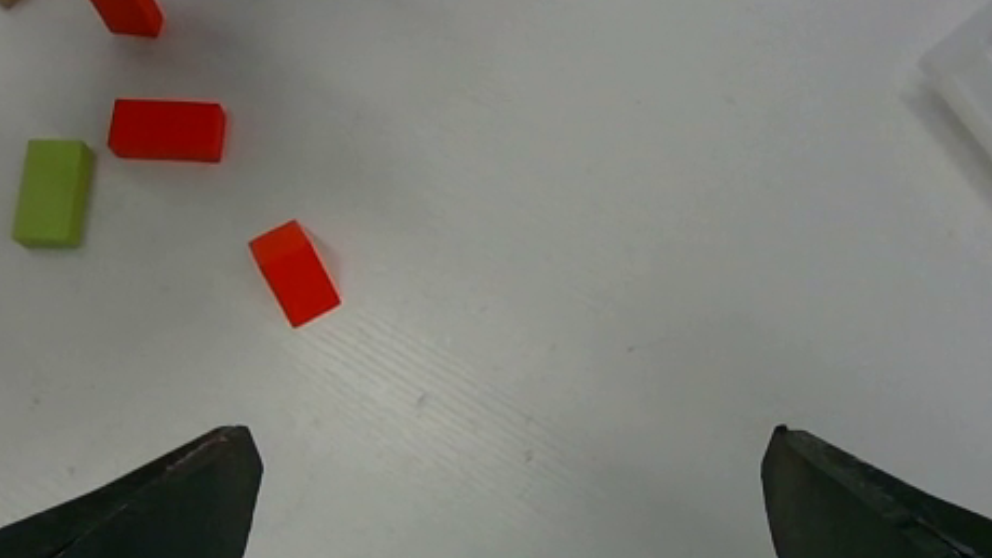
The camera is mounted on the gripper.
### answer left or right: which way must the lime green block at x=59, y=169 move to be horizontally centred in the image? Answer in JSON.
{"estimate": "right"}

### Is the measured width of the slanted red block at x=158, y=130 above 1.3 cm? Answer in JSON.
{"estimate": true}

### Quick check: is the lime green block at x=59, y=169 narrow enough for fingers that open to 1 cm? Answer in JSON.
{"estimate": false}

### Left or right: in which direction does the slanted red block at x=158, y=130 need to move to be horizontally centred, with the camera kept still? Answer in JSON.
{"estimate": "right"}

